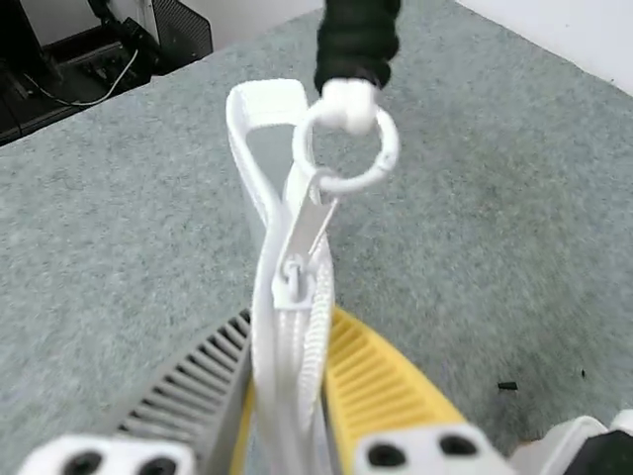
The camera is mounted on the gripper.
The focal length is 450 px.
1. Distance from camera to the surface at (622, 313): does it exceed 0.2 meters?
Yes
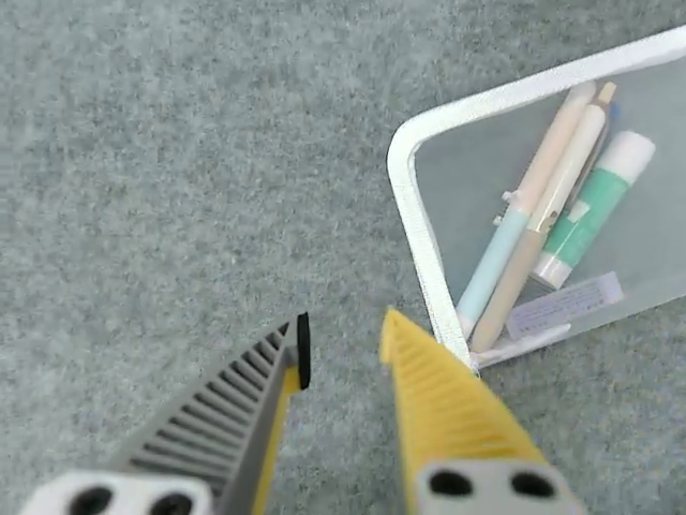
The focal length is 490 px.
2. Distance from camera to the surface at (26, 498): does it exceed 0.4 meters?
No
